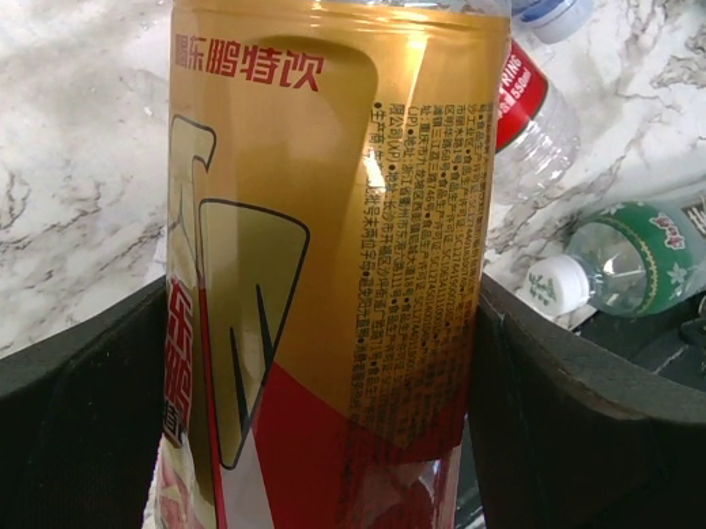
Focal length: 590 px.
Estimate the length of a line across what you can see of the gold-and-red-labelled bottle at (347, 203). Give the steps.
True size ≈ 5.9 cm
Opposite edges: (168, 198), (489, 208)
Size in the image = √((489 − 168)² + (208 − 198)²) = 321 px
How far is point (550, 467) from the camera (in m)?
0.078
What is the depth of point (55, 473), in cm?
7.6
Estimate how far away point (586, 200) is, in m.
0.364
